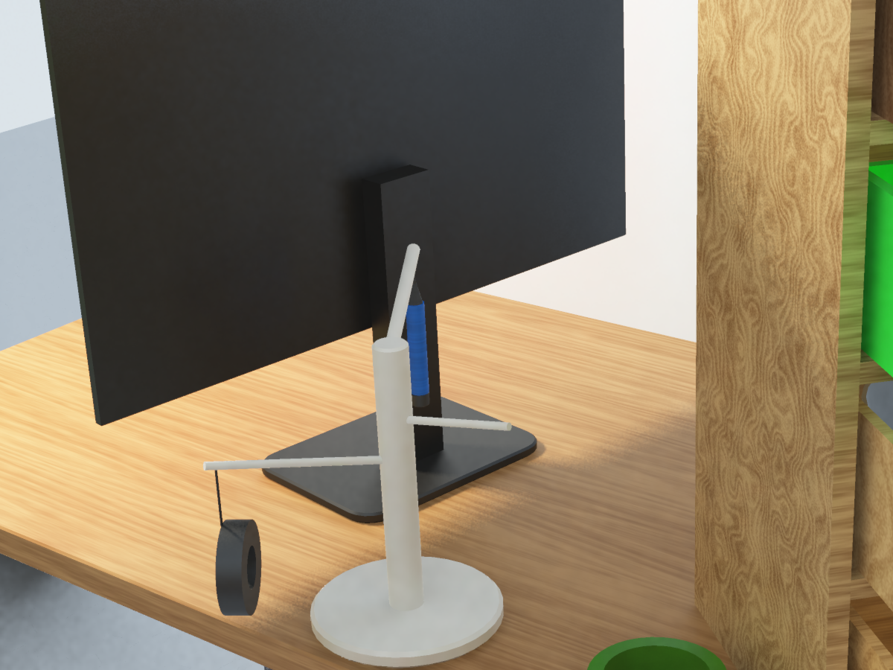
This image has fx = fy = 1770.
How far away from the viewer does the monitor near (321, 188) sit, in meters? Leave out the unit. 1.5
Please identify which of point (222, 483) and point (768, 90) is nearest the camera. point (768, 90)
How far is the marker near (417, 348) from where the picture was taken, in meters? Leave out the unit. 1.4
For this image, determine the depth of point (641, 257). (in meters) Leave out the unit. 1.9
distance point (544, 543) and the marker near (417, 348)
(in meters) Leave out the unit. 0.2
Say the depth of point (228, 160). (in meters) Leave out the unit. 1.4
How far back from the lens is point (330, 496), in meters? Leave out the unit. 1.6
